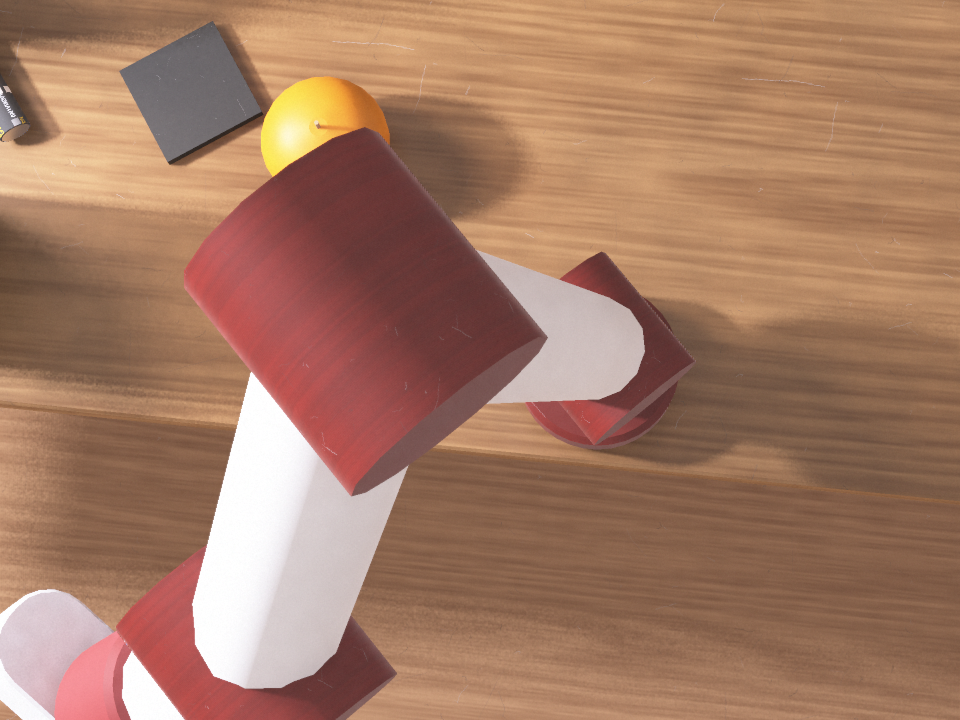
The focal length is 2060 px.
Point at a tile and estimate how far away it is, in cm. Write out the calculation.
Pixel: (191, 93)
Endpoints: (166, 46), (215, 139)
Size in pixels = sqrt((215 - 166)**2 + (139 - 46)**2) = 105 px
Physical size ~ 6.7 cm
Depth = focal length * physical size / size in pixels = 2060 * 6.7 / 105 = 131.4 cm
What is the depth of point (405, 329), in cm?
57.0
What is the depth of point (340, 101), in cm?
121.0
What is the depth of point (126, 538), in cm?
206.7
